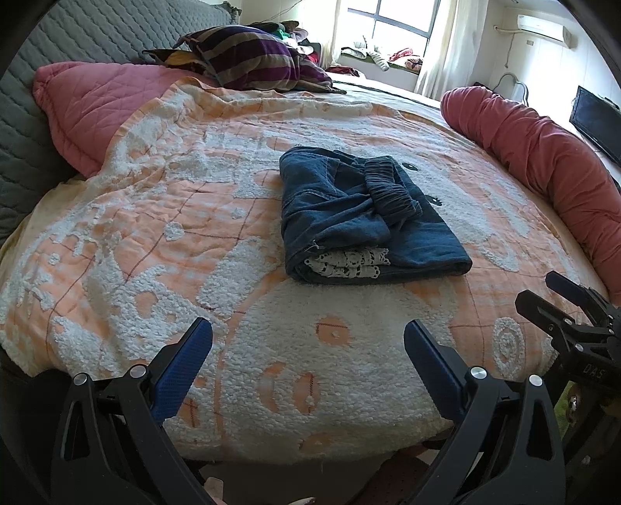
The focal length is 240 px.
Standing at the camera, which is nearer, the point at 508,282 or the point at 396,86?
the point at 508,282

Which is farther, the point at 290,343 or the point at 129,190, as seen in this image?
the point at 129,190

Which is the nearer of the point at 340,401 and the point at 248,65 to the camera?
the point at 340,401

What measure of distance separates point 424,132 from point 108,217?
79.4 centimetres

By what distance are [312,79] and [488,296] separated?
2.907 feet

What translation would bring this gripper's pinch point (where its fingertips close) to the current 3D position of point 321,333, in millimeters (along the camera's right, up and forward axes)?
(10, -21, 35)

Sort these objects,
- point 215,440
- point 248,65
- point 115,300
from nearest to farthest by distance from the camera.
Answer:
1. point 215,440
2. point 115,300
3. point 248,65

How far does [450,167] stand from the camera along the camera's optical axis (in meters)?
0.454

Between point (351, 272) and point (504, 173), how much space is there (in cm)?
77.0

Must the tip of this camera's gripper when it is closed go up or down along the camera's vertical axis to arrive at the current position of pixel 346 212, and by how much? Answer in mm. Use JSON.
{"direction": "up", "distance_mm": 68}

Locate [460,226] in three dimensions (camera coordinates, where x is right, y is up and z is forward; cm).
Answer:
(21.1, 4.1, 28.1)

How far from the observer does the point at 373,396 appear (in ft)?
0.469

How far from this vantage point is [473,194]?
386 millimetres

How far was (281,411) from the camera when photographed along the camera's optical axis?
0.432 ft

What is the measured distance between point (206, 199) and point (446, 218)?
0.313m

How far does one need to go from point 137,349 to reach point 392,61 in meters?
3.294

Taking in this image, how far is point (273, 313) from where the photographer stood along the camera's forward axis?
0.169 meters

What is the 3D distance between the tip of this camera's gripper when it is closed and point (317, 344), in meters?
0.040

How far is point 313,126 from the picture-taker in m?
0.474

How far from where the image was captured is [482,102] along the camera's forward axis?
1.908ft

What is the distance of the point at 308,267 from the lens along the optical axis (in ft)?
0.597

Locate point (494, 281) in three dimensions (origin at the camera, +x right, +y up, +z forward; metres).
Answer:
(0.219, -0.030, 0.217)

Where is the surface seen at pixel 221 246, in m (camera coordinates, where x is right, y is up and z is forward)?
(-0.080, 0.008, 0.209)

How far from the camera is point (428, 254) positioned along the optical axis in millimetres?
205

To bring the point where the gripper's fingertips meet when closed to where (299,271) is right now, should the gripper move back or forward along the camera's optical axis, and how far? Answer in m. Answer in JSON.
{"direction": "forward", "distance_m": 0.050}

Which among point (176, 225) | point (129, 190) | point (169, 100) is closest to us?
point (176, 225)

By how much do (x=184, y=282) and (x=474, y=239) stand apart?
342mm
